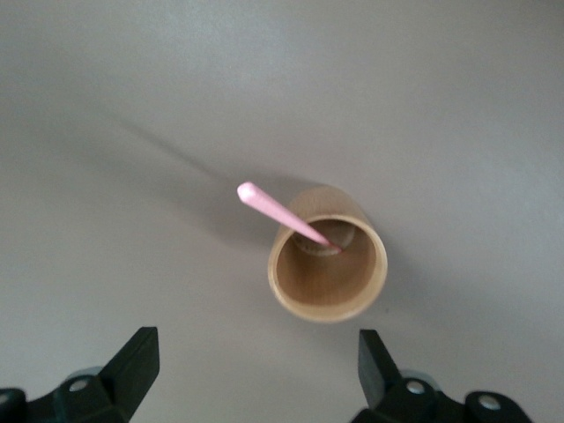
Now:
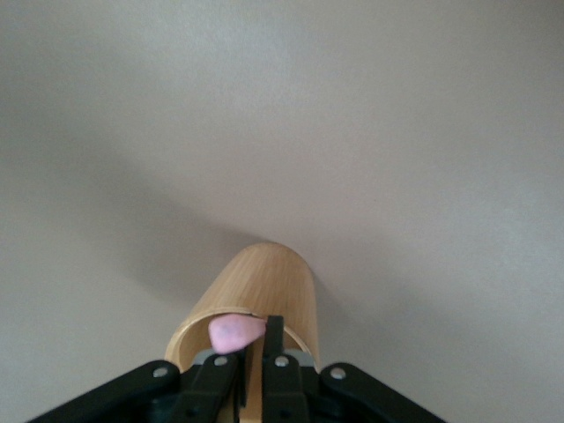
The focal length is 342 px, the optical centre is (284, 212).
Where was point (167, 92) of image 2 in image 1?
[184, 76]
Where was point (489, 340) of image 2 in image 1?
[476, 256]
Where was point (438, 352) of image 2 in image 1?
[434, 272]
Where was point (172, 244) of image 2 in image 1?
[202, 204]
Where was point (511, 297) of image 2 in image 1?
[490, 217]
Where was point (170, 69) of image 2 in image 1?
[184, 56]
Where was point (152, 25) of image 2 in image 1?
[166, 22]
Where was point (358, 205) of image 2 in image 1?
[352, 153]
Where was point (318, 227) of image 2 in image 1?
[321, 176]
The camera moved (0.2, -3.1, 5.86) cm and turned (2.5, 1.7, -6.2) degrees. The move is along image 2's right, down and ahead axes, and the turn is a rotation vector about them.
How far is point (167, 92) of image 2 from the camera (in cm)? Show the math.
In image 1: (184, 76)
Lens distortion: small
Corrected for the turn = (184, 76) rotated by (-2.5, -1.7, 6.2) degrees = (189, 82)
Shift in x = 189 - 167 = 22 px
Pixels from centre = 189 - 284 = -95 px
Depth = (focal length * move right - pixels from centre * move ahead) / shift = (342 * 0.2 - (-95) * 5.86) / 22 = (68.4 - (-556.7)) / 22 = 625.1 / 22 = 28.4 cm
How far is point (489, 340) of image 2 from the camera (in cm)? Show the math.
In image 1: (476, 256)
Lens distortion: small
Corrected for the turn = (476, 256) rotated by (-2.5, -1.7, 6.2) degrees = (458, 290)
Shift in y = 290 - 340 = -50 px
Pixels from centre = 290 - 212 = 78 px
Depth = (focal length * move down - pixels from centre * move ahead) / shift = (342 * (-3.1) - 78 * 5.86) / (-50) = (-1060.2 - 457.08) / (-50) = -1517.28 / (-50) = 30.3 cm
